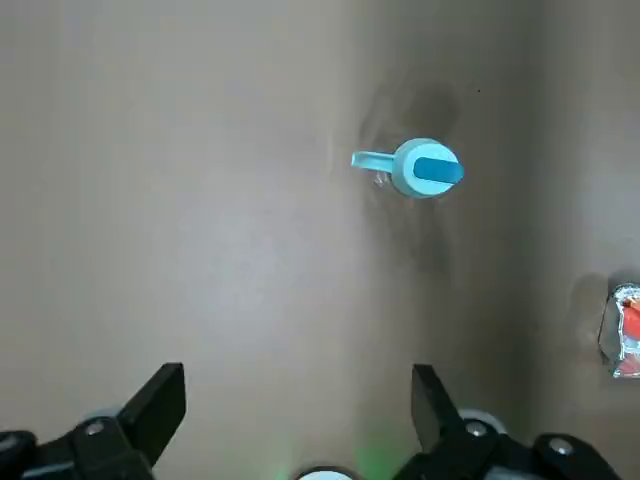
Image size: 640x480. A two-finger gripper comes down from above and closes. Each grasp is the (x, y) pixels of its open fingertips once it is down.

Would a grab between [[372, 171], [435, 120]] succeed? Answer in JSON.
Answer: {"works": false, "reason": "slips"}

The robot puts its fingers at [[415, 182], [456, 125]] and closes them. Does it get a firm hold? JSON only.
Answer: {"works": false, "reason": "finger_hits_object"}

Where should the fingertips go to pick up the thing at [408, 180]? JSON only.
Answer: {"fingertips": [[414, 205], [424, 130]]}

